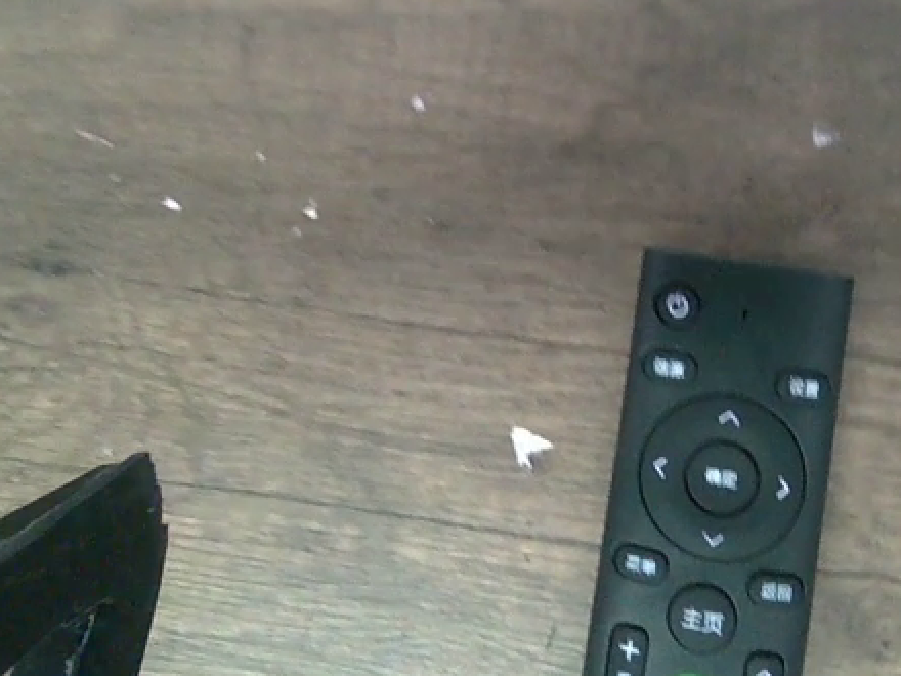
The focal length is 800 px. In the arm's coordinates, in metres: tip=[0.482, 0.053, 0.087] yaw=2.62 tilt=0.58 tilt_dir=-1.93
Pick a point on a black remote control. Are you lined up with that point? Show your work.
Black remote control: pixel (738, 349)
Where the gripper would land: (610, 451)
Error right in the image: about 0.024 m
Error up in the image: about 0.019 m
Image right, in the arm's axes = (cos(yaw), sin(yaw)) = (cos(2.62), sin(2.62)) = (-0.867, 0.498)
Image up, in the arm's axes = (-sin(yaw), cos(yaw)) = (-0.498, -0.867)
Move = error right * image right + error up * image up = 0.024 * (-0.867, 0.498) + 0.019 * (-0.498, -0.867) = (-0.030, -0.005) m
New position = tip + move = (0.482, 0.053) + (-0.030, -0.005) = (0.452, 0.048) m
Distance to move = sqrt((-0.030)^2 + (-0.005)^2) = 0.030 m
Lined up (within 0.02 m)? 0.030 >= 0.02, so no
